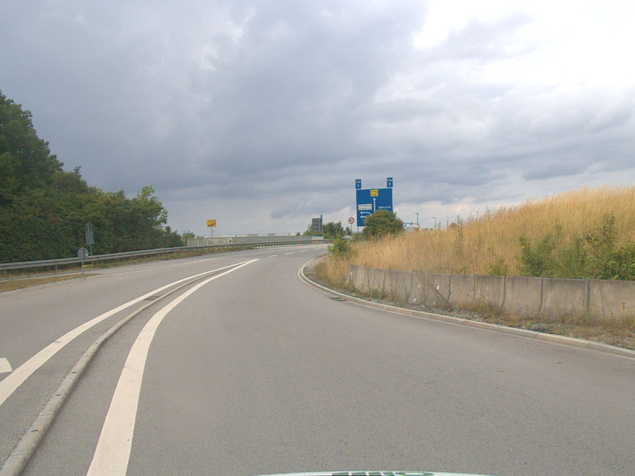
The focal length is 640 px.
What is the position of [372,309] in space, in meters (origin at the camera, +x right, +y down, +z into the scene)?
(1.33, 1.65, 15.51)

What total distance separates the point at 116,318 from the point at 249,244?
2286 inches

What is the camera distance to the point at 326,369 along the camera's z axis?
7649mm

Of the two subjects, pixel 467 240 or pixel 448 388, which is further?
pixel 467 240

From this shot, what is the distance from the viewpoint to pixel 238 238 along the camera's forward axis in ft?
257

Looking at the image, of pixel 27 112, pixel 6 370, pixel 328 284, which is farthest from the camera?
pixel 27 112

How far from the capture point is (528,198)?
21.9 m

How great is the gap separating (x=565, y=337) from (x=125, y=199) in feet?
167

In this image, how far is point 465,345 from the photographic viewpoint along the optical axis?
359 inches

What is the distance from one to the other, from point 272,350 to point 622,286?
578cm

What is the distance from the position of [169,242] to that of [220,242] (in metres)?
11.8

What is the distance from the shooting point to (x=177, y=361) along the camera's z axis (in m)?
8.51

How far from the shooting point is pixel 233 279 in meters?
28.7

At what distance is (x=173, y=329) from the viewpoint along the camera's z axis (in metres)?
12.1

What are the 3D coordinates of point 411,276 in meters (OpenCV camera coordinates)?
(2.43, 0.95, 16.48)

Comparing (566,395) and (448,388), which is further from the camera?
(448,388)

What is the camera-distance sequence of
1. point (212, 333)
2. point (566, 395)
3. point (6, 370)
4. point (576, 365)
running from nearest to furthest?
point (566, 395)
point (576, 365)
point (6, 370)
point (212, 333)

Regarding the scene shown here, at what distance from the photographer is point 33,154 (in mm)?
54136

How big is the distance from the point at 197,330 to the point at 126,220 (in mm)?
43800

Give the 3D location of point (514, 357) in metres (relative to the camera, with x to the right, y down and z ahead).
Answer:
(2.52, 1.47, 8.12)

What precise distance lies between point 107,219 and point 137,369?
4605 cm

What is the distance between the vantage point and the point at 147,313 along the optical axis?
15.2 m

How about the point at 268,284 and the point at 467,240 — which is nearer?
the point at 467,240
